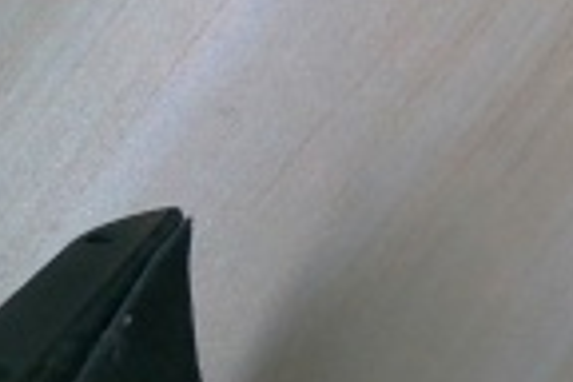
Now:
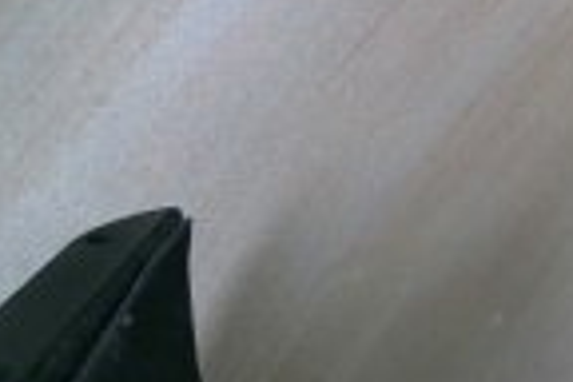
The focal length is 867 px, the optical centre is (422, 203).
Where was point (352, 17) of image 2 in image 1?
[279, 141]
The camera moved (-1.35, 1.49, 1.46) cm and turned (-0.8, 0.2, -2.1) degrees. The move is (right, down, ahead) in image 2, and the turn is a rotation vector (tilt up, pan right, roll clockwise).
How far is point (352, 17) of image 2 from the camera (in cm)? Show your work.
Same point in image 1: (279, 141)
Lens distortion: small
Corrected for the turn = (279, 141) rotated by (0.8, -0.2, 2.1) degrees = (278, 124)
Disparity in y = 124 - 17 = 107 px
Pixels from centre = 124 - 203 = -79 px
Depth = (focal length * move down - pixels from centre * move ahead) / disparity = (867 * 1.49 - (-79) * 1.46) / 107 = (1291.83 - (-115.34)) / 107 = 1407.17 / 107 = 13.2 cm
